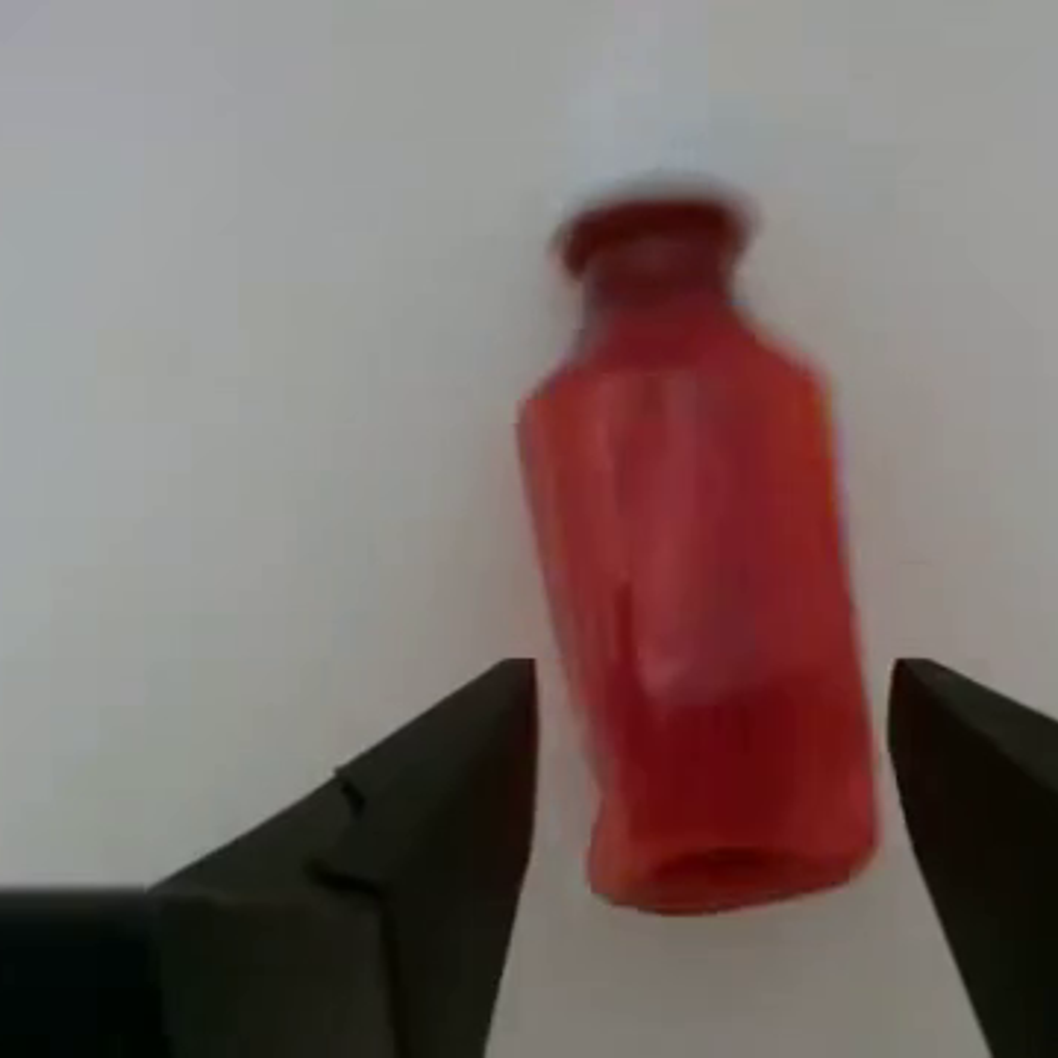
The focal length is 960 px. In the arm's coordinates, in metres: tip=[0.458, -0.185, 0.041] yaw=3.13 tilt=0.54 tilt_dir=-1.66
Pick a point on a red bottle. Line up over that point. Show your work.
Red bottle: at (697, 601)
Where the gripper would land: (715, 697)
Gap right in the picture ≈ -0.003 m
Gap up in the picture ≈ 0.010 m
Picture right, in the arm's axes = (cos(yaw), sin(yaw)) = (cos(3.13), sin(3.13)) = (-1.000, 0.012)
Picture up, in the arm's axes = (-sin(yaw), cos(yaw)) = (-0.012, -1.000)
Move = gap right × picture right + gap up × picture up = -0.003 × (-1.000, 0.012) + 0.010 × (-0.012, -1.000) = (0.003, -0.010) m
New position = tip + move = (0.458, -0.185) + (0.003, -0.010) = (0.461, -0.195) m
Distance to move = √(0.003² + (-0.010)²) = 0.010 m
Lined up already (within 0.02 m)? 0.010 < 0.02, so yes
